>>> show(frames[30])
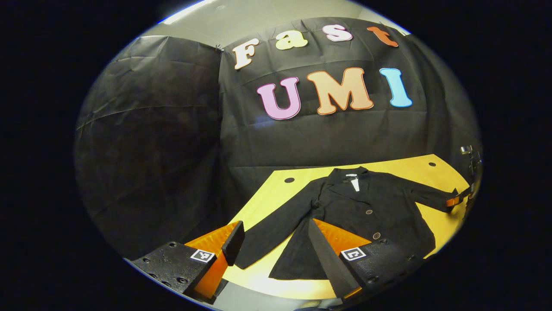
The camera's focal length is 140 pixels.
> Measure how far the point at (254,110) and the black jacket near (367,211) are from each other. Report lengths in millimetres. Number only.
894
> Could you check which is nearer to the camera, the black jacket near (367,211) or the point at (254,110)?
black jacket near (367,211)
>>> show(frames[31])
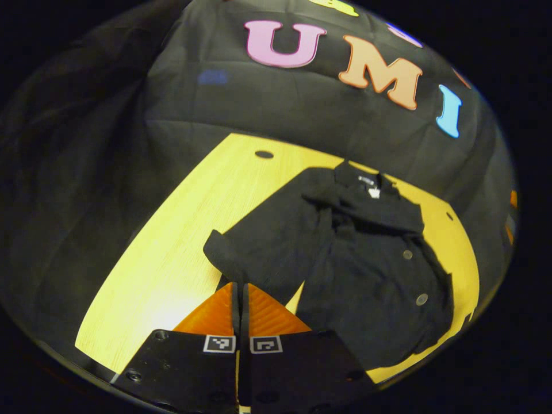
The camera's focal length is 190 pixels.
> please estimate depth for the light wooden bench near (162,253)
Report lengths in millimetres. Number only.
187
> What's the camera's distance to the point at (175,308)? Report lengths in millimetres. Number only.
142
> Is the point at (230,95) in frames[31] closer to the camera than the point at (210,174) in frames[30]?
Yep
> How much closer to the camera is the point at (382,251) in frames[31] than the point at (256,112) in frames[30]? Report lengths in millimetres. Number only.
621
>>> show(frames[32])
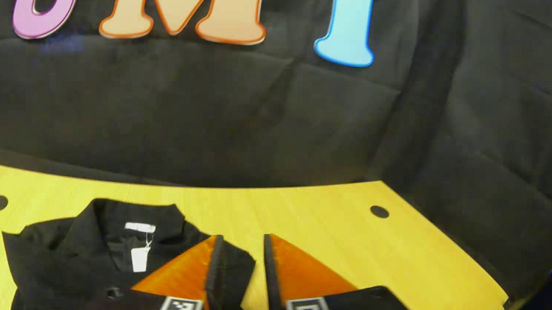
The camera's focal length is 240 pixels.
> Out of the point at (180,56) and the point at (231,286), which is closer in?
point at (231,286)
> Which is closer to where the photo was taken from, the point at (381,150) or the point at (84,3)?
point at (84,3)
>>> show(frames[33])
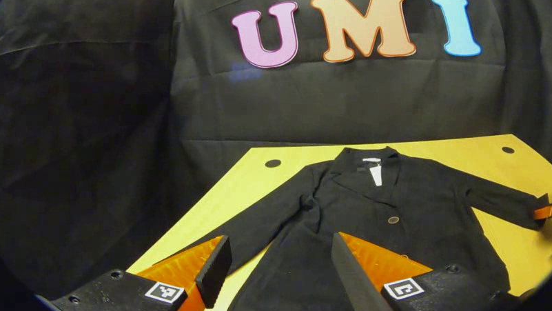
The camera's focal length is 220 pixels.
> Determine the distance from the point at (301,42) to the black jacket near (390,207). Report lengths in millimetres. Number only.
668
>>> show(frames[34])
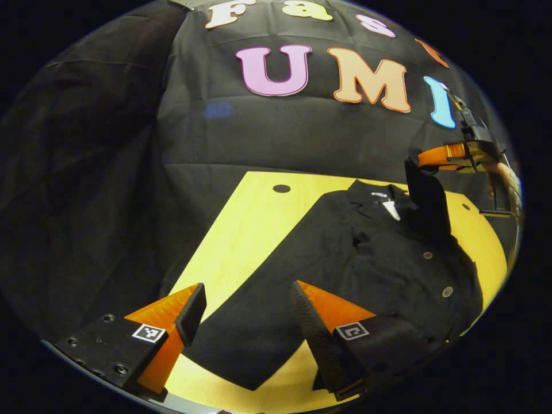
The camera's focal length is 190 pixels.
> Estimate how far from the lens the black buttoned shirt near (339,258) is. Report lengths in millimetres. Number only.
271
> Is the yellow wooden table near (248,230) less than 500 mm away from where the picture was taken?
Yep
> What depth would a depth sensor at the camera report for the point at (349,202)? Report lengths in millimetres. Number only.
449
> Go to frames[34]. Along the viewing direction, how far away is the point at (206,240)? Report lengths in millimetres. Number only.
301
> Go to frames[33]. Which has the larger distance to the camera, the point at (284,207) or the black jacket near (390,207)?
point at (284,207)
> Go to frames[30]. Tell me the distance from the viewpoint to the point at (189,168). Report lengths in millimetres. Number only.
674
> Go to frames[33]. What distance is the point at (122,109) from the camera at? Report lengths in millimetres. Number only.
650
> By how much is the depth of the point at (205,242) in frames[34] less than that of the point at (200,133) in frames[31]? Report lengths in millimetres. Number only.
338
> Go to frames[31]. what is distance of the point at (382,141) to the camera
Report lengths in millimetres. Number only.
576
